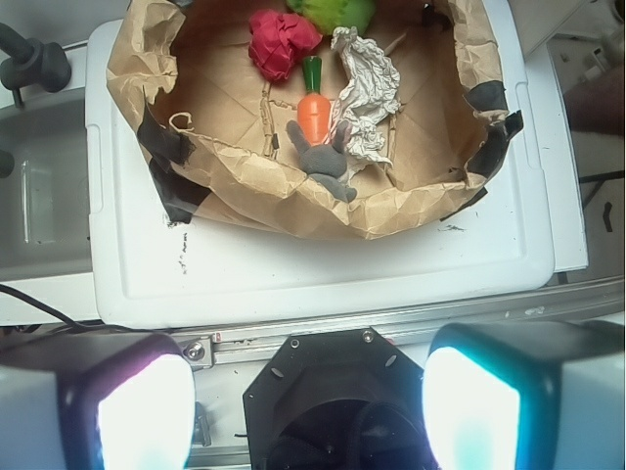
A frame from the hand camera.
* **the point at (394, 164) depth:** 28.9 centimeters
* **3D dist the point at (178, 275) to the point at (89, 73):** 22.1 centimeters
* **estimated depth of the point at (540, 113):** 28.4 centimeters
